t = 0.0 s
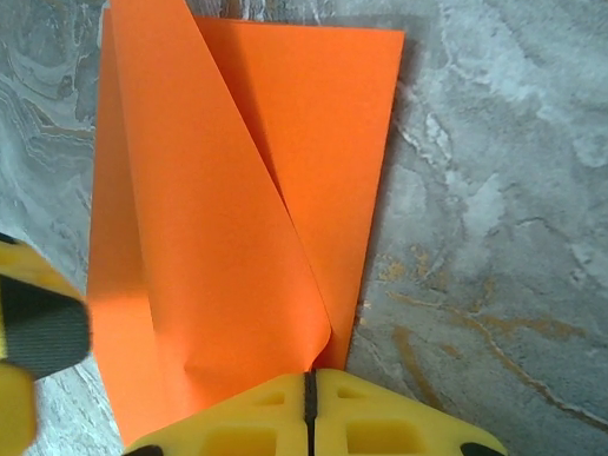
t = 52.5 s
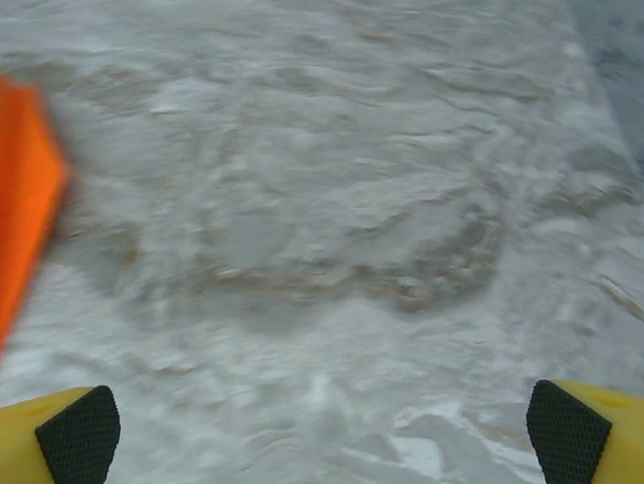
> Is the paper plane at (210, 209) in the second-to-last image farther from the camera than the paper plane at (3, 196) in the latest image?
No
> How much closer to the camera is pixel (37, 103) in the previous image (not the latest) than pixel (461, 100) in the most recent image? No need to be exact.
199mm
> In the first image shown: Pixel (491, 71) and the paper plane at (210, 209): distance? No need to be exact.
60mm
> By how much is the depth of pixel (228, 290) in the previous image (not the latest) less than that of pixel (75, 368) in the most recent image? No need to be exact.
148mm
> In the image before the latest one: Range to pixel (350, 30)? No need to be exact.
79mm
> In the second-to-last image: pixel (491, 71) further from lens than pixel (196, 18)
No
